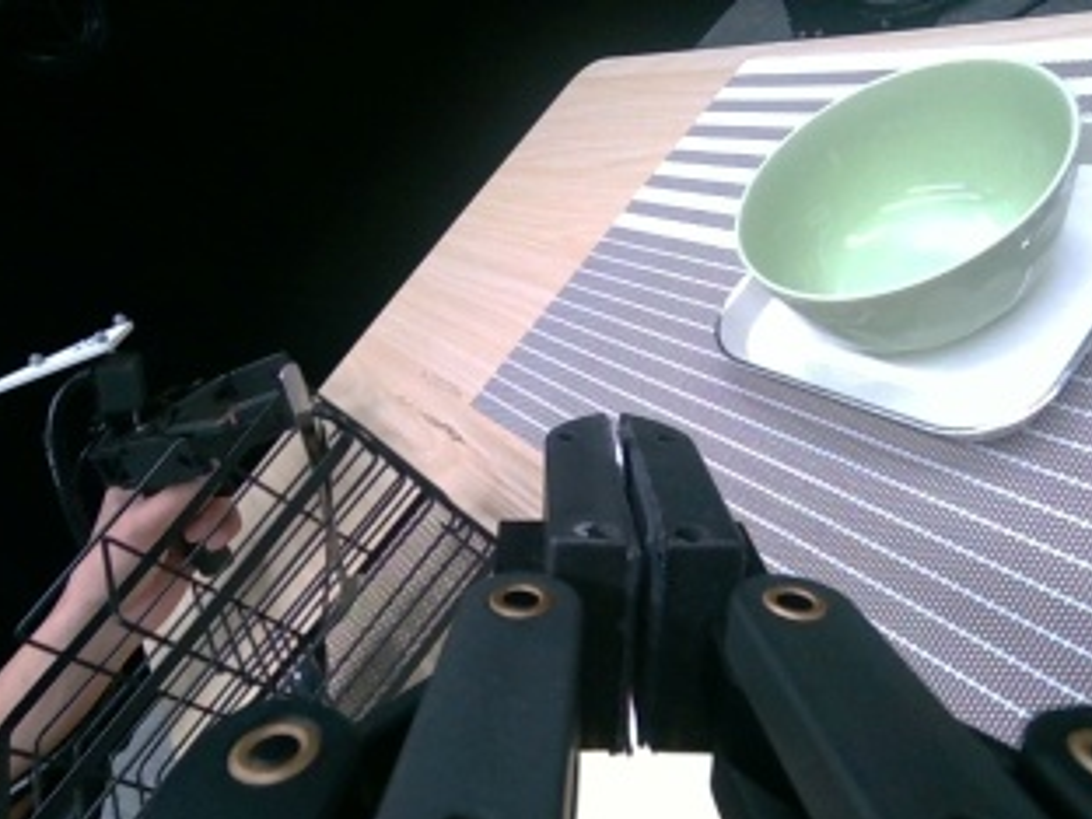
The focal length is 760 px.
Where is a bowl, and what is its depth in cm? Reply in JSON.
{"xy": [908, 194], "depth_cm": 33.2}
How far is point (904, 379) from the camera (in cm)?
30.8
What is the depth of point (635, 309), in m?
0.443
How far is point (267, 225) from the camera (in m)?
1.165
